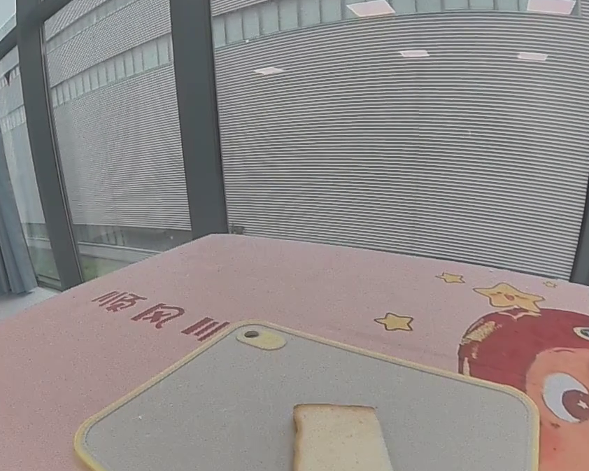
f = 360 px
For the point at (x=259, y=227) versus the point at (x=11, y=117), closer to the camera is the point at (x=259, y=227).
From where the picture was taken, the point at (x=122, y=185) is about 1.96 m away.
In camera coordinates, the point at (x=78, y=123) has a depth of 2.04 m.
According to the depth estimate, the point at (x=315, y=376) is 0.26 m from the camera.
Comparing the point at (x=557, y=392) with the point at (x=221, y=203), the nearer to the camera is the point at (x=557, y=392).
